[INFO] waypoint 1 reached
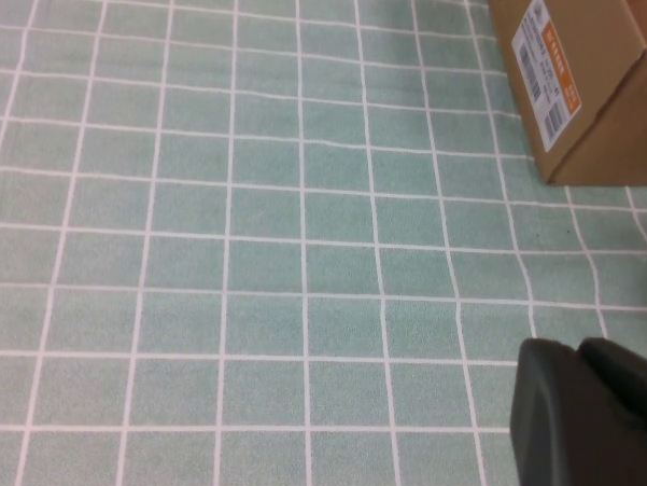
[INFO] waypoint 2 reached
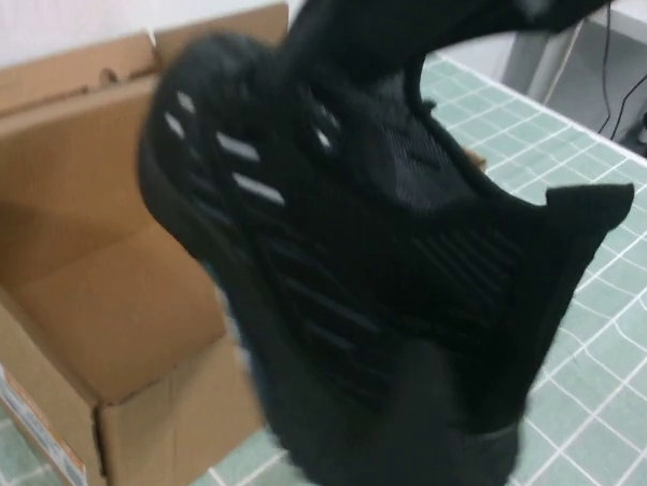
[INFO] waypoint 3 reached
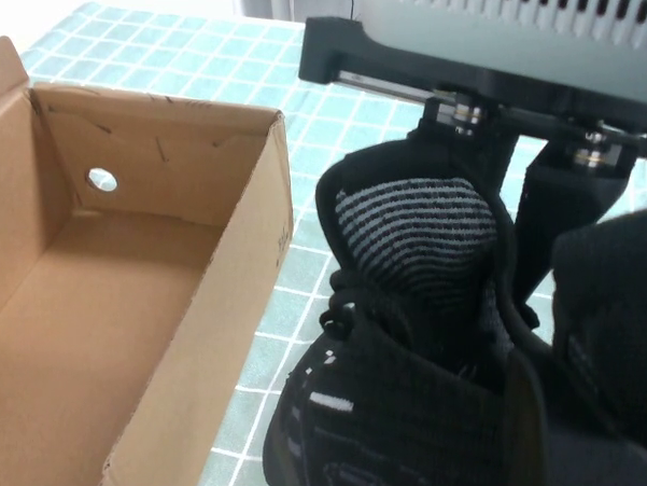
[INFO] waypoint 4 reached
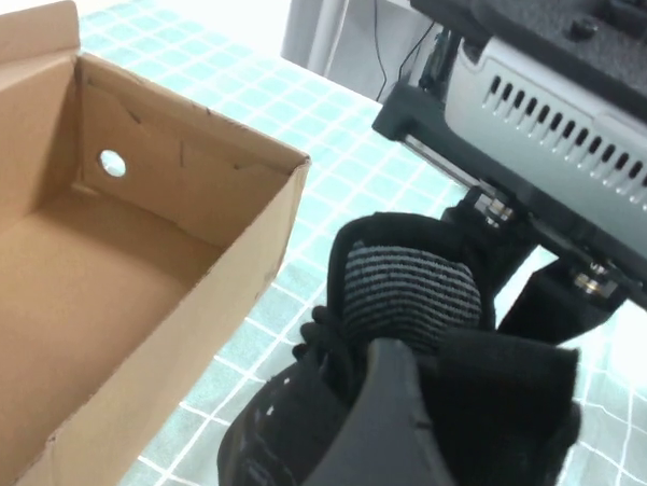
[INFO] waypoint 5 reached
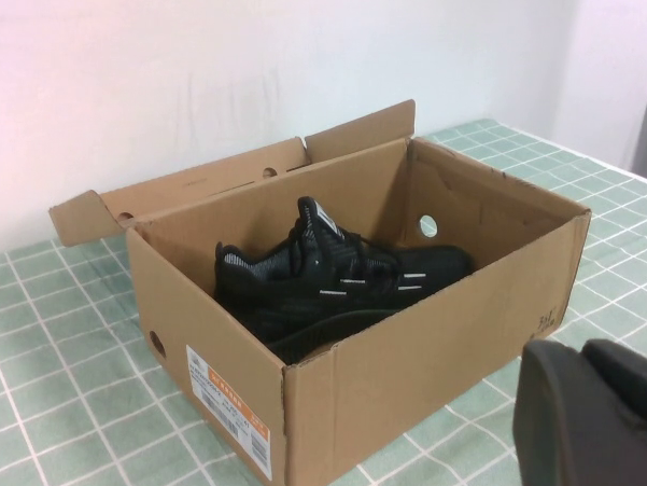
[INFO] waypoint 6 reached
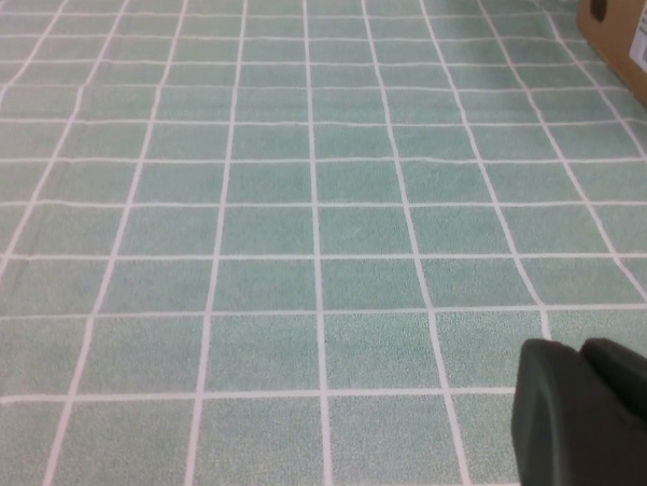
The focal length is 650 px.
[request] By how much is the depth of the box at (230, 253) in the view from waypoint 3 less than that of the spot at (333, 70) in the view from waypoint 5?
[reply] 46.8 centimeters
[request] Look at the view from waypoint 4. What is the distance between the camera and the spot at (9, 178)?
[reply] 50.3 centimeters
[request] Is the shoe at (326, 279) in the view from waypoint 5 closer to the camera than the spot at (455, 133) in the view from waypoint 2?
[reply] Yes
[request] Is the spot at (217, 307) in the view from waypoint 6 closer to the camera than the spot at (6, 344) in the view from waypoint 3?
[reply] Yes
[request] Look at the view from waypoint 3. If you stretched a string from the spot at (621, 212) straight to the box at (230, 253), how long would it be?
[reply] 34.9 centimeters
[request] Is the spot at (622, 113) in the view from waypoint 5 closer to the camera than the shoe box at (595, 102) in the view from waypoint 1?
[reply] No
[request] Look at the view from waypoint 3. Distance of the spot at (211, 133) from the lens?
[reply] 49.5 centimeters
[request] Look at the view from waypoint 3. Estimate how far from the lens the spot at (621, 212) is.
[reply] 55.6 centimeters
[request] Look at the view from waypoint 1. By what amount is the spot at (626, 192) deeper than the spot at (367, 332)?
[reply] 8.4 centimeters
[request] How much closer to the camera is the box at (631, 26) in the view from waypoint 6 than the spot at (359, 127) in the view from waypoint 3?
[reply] 23.6 centimeters
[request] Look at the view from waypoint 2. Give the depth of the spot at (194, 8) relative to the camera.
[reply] 75.4 centimeters
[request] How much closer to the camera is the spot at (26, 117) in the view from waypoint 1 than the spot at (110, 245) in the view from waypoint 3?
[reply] 13.1 centimeters
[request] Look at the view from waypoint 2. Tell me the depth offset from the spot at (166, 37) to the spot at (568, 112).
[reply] 65.9 centimeters
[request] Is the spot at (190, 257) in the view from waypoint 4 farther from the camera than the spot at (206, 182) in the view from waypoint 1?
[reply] Yes
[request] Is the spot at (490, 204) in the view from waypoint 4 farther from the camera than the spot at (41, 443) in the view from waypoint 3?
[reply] No
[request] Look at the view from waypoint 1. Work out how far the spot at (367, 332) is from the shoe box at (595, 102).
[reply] 19.5 centimeters
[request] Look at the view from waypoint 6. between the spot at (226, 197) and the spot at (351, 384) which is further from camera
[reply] The spot at (226, 197)
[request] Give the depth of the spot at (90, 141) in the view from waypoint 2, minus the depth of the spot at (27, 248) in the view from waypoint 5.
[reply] -26.0 centimeters
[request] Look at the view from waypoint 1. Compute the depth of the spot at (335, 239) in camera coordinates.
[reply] 41.3 centimeters
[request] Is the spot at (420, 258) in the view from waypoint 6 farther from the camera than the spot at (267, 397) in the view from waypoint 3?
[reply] No
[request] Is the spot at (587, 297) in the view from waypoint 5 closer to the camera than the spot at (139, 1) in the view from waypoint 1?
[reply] No
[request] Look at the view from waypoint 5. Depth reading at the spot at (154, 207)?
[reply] 73.9 centimeters
